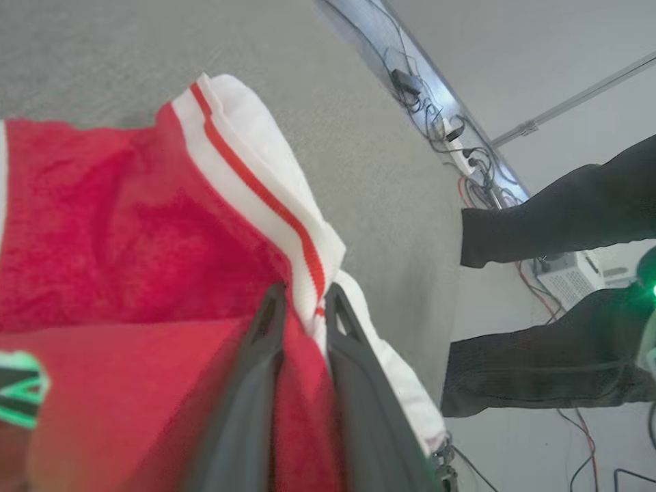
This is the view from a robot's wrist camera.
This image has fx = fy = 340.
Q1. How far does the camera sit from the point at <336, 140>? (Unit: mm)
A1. roughly 250 mm

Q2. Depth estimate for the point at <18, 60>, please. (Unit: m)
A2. roughly 0.12 m

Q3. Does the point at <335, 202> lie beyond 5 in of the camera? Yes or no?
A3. yes

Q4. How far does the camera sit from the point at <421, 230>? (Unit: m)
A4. roughly 0.31 m

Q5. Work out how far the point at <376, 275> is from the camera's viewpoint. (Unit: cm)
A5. roughly 24 cm

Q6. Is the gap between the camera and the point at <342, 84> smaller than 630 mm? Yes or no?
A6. yes

